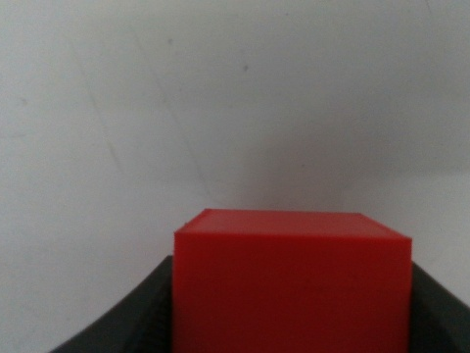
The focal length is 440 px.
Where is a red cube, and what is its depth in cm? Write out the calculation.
Position in the image: (292, 284)
Endpoints: (172, 281), (410, 281)
Size in the image = 410 - 172 = 238 px
Actual size: about 5.3 cm
Depth = focal length * actual size / size in the image = 440 * 5.3 / 238 = 9.8 cm
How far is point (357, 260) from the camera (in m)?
0.10
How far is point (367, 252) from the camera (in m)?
0.10
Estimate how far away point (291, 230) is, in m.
0.11
